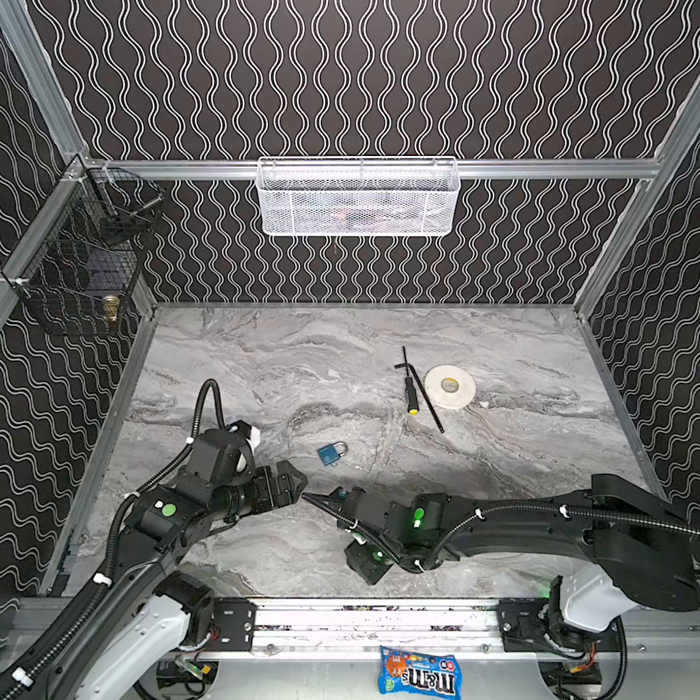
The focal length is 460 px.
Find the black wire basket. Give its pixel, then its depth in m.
(75, 276), 0.944 m
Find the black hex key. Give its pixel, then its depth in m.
(408, 365), 1.095 m
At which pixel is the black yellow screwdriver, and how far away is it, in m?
(410, 398), 1.021 m
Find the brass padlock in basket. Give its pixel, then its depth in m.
(110, 301), 0.825 m
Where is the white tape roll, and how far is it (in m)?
(452, 387), 1.060 m
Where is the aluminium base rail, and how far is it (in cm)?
(280, 629), 76.8 cm
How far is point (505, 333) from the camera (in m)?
1.165
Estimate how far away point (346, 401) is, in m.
1.039
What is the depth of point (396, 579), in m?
0.806
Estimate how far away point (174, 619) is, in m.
0.614
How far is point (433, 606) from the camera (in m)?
0.791
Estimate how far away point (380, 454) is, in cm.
95.7
